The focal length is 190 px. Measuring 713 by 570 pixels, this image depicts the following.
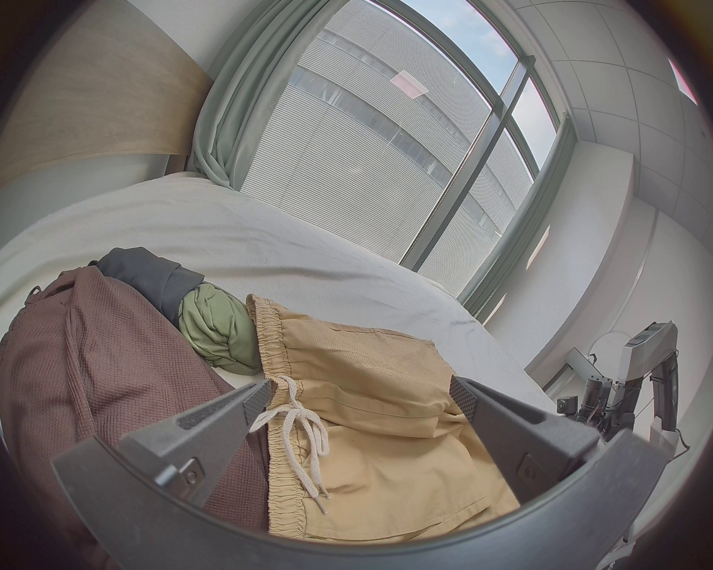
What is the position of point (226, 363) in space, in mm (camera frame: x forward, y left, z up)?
(186, 148, -89)

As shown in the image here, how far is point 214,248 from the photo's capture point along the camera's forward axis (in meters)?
0.35

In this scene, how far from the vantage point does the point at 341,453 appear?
167 mm

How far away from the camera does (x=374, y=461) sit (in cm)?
17.4

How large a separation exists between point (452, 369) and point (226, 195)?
3.474 feet

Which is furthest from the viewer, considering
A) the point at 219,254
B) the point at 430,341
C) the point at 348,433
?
the point at 430,341

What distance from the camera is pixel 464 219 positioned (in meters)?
1.40

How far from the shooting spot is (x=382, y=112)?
3.072ft

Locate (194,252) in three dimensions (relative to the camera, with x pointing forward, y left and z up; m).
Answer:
(0.296, 0.307, 0.062)

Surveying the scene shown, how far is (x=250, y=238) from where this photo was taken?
475mm

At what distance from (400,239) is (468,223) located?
0.61 meters

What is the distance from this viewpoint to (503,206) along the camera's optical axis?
4.713ft

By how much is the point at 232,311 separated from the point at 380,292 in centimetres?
49.9

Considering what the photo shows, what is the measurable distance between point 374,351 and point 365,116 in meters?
1.28

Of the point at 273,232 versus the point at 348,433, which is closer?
the point at 348,433

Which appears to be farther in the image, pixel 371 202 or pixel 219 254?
pixel 371 202

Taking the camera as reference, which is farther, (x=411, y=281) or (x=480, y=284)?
(x=480, y=284)

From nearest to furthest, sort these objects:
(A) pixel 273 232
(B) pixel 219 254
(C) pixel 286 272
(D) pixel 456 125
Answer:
(B) pixel 219 254, (C) pixel 286 272, (A) pixel 273 232, (D) pixel 456 125

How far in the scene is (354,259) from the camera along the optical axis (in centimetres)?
83.6

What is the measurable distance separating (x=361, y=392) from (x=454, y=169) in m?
1.66

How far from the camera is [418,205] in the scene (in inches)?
53.03

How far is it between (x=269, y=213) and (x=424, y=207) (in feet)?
3.68

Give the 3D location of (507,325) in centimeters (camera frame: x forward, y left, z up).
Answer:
(166.0, -157.5, -41.5)
